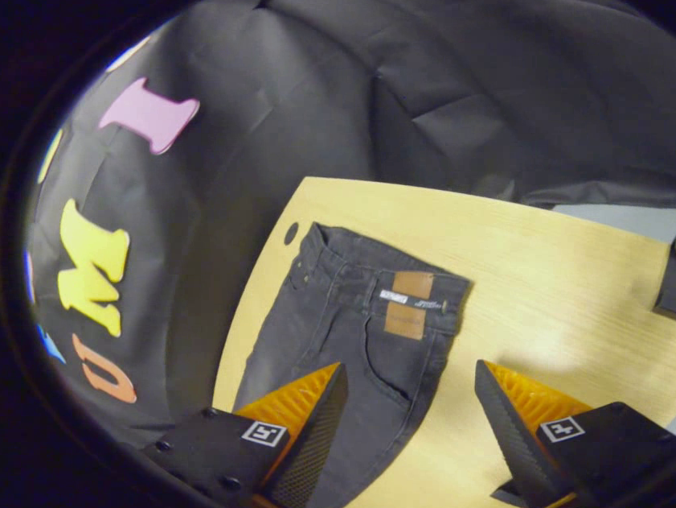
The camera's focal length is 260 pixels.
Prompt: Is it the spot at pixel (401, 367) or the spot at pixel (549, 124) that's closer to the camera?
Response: spot at pixel (401, 367)

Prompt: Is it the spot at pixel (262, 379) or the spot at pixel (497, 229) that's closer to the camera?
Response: spot at pixel (497, 229)

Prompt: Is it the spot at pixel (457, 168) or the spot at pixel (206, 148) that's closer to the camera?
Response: spot at pixel (206, 148)

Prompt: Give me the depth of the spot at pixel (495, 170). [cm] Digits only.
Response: 72.3

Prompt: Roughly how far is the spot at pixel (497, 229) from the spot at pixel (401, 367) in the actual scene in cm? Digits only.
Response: 15.3

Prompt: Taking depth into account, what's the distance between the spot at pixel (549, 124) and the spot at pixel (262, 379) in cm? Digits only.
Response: 98.0

